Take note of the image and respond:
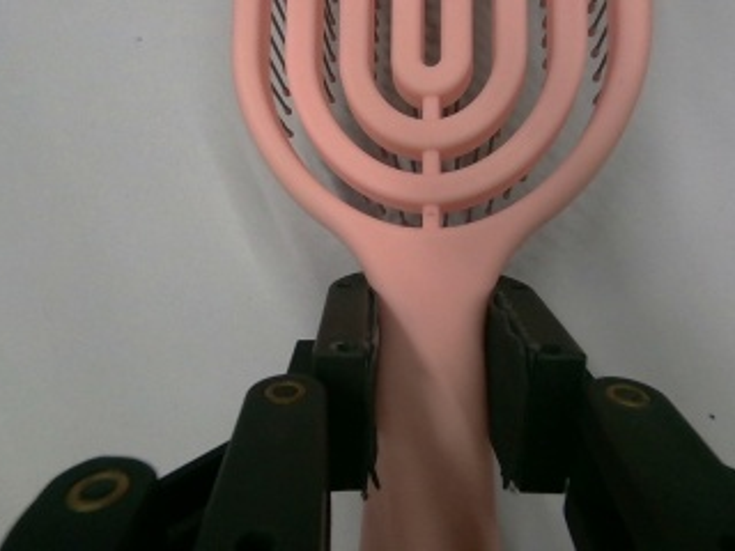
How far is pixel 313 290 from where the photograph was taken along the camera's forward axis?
0.119 meters

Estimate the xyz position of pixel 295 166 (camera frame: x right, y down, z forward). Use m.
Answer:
(-0.011, -0.017, 0.077)

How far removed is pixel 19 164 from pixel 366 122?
9.8 centimetres

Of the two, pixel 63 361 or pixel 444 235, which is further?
pixel 63 361

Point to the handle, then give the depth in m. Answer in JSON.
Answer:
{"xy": [430, 345], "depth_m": 0.075}

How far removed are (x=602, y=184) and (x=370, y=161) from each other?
0.073 m

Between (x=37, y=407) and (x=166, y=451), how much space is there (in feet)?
0.105

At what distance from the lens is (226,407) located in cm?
11.5

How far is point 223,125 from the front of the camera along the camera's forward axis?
0.409 feet

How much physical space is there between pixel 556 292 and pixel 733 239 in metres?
0.046

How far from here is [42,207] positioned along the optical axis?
4.82 inches

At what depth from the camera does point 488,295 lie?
0.077 meters

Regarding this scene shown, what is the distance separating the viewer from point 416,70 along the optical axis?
0.076 meters

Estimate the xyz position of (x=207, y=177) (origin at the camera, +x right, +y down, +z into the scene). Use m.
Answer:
(-0.039, -0.024, 0.123)

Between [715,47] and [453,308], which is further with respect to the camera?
[715,47]

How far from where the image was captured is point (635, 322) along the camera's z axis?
116mm

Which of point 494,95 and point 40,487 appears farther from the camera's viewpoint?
point 40,487

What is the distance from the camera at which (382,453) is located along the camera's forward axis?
7.7 centimetres
